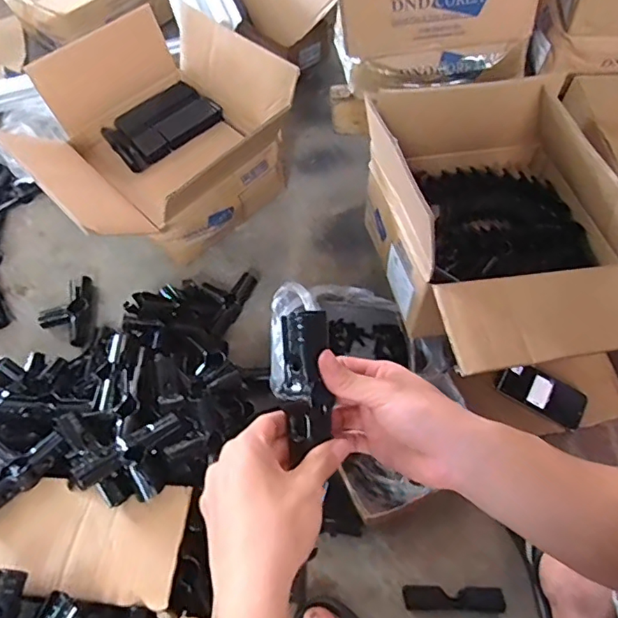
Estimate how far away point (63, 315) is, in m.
0.90
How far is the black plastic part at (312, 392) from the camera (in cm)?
40.4
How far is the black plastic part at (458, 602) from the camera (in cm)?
69.5
